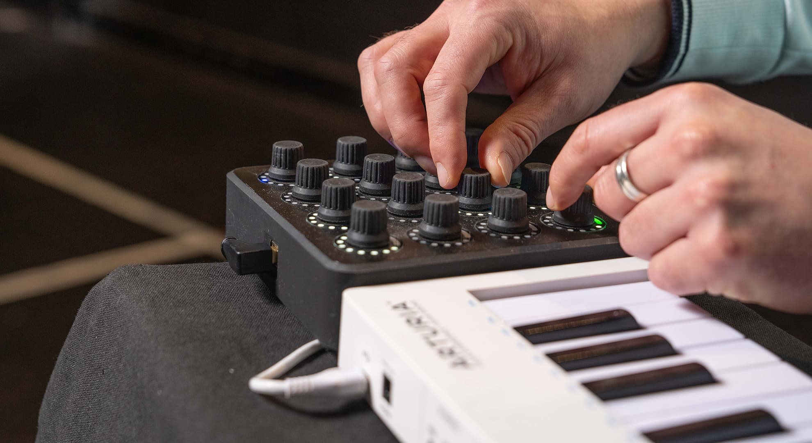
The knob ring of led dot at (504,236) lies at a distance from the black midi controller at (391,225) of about 5 centimeters.
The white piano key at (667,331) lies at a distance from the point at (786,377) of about 5 centimeters.
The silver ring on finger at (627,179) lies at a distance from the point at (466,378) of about 13 centimeters.
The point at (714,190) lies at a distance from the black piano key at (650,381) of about 8 centimeters.
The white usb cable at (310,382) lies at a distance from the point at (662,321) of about 15 centimeters.
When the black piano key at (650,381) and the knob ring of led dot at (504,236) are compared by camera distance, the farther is the knob ring of led dot.
